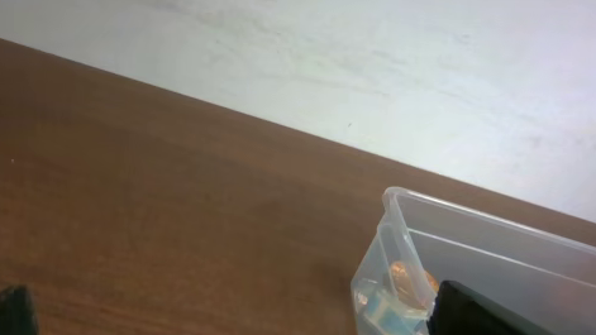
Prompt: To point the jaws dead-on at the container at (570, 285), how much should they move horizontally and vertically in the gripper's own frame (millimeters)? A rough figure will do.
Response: right: 288, down: 181

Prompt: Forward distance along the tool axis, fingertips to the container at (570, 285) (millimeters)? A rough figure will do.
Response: 199

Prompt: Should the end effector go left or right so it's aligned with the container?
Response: right

